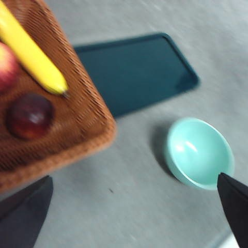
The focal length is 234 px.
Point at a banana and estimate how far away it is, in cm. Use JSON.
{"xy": [21, 43], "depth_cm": 35.4}
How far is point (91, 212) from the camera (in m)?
0.337
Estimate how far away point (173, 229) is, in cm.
37.1
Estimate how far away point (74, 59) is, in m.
0.369
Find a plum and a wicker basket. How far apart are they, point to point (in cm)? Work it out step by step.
Plum: pixel (30, 116), depth ~ 29.8 cm
Wicker basket: pixel (88, 110), depth ~ 36.3 cm
Difference across the image ~ 6.1 cm
Depth difference = 36.3 - 29.8 = 6.5 cm
Distance = sqrt(difference across the image**2 + depth difference**2) = sqrt(6.1**2 + 6.5**2) = 8.9 cm
